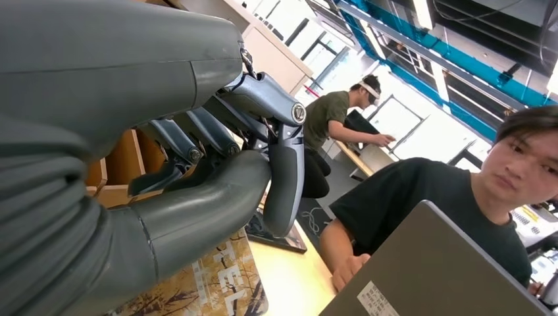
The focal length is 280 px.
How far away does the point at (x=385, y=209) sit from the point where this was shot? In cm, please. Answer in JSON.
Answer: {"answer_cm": 65.5}
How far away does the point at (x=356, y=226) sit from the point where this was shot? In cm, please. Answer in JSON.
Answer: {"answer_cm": 67.4}
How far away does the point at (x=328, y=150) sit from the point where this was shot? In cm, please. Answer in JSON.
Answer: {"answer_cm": 235.1}
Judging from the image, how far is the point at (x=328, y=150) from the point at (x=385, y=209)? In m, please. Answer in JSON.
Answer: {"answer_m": 1.714}
